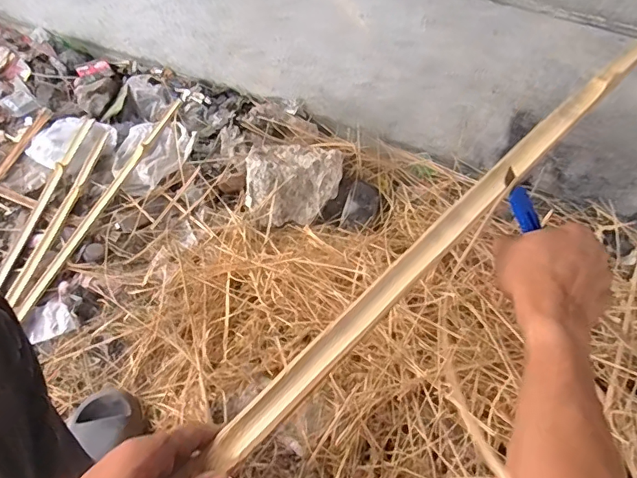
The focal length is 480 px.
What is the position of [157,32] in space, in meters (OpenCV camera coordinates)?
(-0.417, -0.535, 1.204)

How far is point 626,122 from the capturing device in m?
0.997

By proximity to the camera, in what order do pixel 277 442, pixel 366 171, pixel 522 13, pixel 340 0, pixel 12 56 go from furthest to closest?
pixel 12 56 > pixel 366 171 > pixel 340 0 > pixel 522 13 > pixel 277 442

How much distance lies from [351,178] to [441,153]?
0.227 meters

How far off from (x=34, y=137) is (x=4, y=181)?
0.129 m

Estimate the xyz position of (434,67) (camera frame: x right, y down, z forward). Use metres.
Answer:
(0.242, -0.363, 1.034)

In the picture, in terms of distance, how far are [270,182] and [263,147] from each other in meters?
0.117

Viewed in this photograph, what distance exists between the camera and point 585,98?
1.682 feet

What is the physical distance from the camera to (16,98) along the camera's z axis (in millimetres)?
1223

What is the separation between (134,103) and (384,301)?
108.6 centimetres

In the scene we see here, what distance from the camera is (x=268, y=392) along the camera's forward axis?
35.4cm

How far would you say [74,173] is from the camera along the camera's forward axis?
3.516 ft

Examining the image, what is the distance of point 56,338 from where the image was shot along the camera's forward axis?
83.4 cm

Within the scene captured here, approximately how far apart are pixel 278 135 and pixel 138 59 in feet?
1.524

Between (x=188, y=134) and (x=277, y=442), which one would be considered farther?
(x=188, y=134)

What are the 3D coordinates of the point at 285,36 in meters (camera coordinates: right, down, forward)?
(-0.077, -0.468, 1.101)

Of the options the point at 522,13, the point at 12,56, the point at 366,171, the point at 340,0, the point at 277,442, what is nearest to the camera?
the point at 277,442

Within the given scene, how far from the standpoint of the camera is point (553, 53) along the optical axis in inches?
37.23

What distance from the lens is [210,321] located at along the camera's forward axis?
35.22 inches

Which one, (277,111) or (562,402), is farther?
(277,111)

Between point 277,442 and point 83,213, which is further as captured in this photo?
point 83,213

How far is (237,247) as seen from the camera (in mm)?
991

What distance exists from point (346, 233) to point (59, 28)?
1.023 metres
